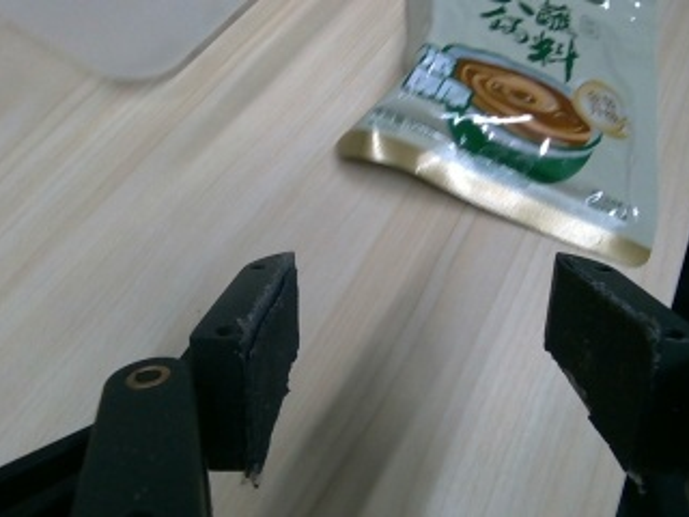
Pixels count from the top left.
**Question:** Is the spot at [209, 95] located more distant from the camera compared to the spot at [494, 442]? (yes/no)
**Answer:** yes

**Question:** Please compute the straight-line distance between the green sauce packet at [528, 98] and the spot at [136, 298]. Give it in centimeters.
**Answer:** 15.5 cm

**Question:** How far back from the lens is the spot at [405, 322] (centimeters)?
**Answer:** 15.3 cm

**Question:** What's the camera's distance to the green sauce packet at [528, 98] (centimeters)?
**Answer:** 17.4 cm

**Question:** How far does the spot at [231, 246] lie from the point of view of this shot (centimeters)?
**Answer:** 15.8 cm

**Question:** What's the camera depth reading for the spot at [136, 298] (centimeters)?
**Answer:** 14.9 cm

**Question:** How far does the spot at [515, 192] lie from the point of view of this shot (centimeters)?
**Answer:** 16.7 cm

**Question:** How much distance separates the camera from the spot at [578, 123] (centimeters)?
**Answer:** 17.5 cm

